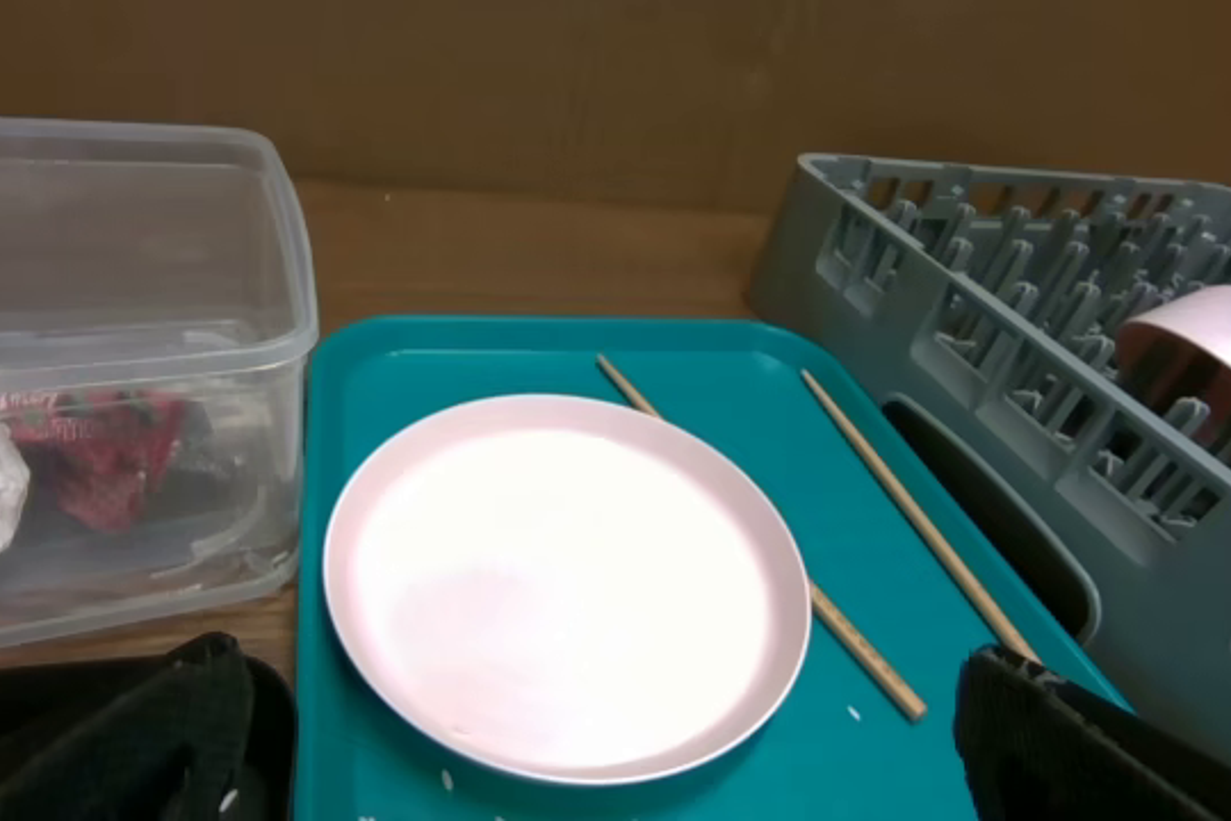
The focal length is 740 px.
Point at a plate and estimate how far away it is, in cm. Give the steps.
Location: (571, 603)
Edges: (327, 589), (808, 589)
Size in pixels = 808 - 327 = 481 px
Actual size: about 18.0 cm
Distance = focal length * actual size / size in pixels = 740 * 18.0 / 481 = 27.7 cm
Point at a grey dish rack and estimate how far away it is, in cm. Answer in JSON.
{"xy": [956, 295], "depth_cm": 37.4}
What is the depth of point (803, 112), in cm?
61.5
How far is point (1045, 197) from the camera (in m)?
0.588
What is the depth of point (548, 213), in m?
0.580
